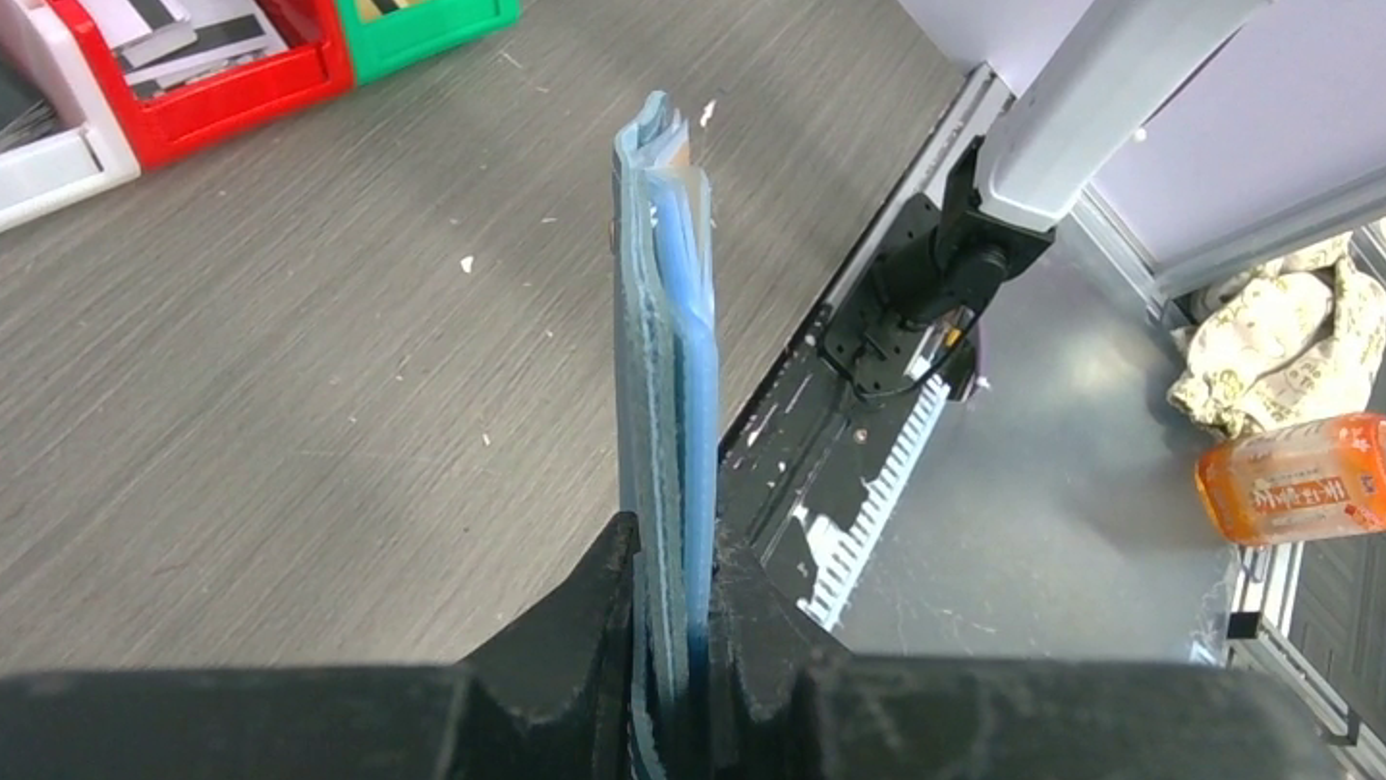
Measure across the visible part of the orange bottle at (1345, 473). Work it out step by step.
Actual span ≈ 10.0 cm
Edges: (1334, 417), (1357, 533)
Apparent span = √((1357 − 1334)² + (533 − 417)²) = 118 px
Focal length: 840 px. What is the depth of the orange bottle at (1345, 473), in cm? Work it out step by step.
Distance = focal length × actual span / apparent span = 840 × 10.0 / 118 = 71.2 cm
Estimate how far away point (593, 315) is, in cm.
52.5
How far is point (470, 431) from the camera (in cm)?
46.7
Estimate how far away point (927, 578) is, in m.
0.604
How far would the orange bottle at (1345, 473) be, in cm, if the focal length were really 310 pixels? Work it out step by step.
Distance = focal length × actual span / apparent span = 310 × 10.0 / 118 = 26.3 cm
